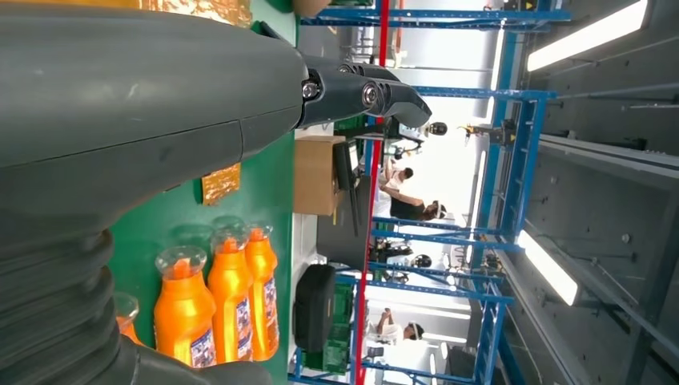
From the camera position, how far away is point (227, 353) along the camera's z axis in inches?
22.85

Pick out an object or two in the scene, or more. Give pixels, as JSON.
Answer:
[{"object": "bottles", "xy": [231, 297]}]
